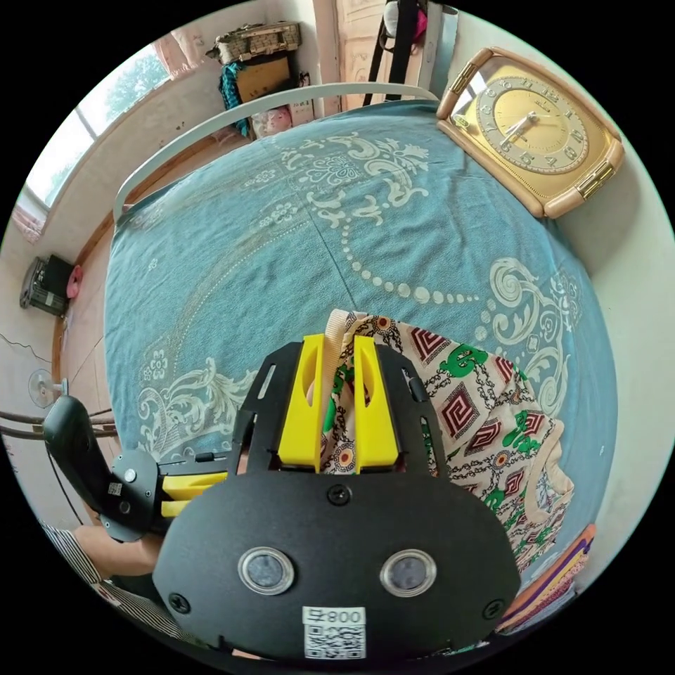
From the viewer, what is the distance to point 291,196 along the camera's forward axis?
25.6cm

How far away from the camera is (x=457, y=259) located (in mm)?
227

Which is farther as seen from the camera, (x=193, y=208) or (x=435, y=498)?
(x=193, y=208)

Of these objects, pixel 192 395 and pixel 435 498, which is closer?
pixel 435 498

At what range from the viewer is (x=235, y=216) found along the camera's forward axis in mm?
255

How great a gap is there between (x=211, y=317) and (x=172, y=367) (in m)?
0.09

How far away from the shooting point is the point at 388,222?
0.24m

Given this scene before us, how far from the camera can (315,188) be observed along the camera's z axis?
0.842 feet

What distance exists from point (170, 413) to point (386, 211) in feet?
1.38

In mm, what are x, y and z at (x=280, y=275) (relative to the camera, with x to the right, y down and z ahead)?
(-70, -87, 233)

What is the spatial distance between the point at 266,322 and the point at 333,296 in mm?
86

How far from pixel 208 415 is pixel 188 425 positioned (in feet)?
0.13

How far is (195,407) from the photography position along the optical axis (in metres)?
0.21

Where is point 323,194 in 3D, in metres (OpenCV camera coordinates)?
(-0.020, -0.233, 0.253)

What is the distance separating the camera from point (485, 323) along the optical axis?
0.694 ft

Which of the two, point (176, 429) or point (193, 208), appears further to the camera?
point (193, 208)

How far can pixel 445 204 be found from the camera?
0.795ft

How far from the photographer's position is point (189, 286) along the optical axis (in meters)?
0.24

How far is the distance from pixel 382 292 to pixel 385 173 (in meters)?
0.24

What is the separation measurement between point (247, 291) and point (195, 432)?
0.642 feet

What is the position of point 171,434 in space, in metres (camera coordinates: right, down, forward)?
(-0.233, 0.125, 0.201)

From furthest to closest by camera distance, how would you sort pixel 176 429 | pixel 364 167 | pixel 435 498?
1. pixel 364 167
2. pixel 176 429
3. pixel 435 498

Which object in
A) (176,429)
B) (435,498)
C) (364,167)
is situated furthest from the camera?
(364,167)
